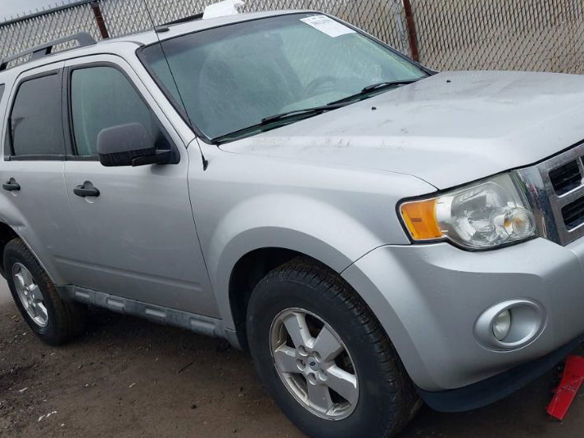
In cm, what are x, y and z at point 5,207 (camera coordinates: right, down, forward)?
(-187, -7, 482)

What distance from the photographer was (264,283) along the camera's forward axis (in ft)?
9.96

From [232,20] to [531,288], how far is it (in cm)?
240

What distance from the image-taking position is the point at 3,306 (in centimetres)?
683

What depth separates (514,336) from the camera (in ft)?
8.21

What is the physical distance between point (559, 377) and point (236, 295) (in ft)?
5.10

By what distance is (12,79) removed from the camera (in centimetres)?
483

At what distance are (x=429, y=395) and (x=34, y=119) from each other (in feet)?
10.1

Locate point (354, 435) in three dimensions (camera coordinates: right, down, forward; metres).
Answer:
(0.26, 0.90, 2.96)

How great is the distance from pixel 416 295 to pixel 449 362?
27 centimetres

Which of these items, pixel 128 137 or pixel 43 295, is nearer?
pixel 128 137

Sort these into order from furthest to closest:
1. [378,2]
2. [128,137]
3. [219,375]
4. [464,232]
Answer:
[378,2]
[219,375]
[128,137]
[464,232]

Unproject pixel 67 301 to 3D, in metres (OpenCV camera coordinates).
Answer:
(-1.54, 0.57, 5.04)

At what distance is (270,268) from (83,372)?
2121 mm

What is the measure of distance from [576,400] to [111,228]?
7.95ft

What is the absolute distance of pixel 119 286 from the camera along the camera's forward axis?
13.4 ft

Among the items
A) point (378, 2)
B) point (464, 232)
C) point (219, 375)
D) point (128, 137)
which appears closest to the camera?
point (464, 232)

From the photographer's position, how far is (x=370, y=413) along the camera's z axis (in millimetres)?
2830

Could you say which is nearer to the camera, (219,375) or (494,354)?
(494,354)

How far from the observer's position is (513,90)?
3197mm

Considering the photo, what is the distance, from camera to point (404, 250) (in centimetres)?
250

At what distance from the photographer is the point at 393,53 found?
4.23 metres

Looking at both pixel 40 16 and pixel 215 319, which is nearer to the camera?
pixel 215 319
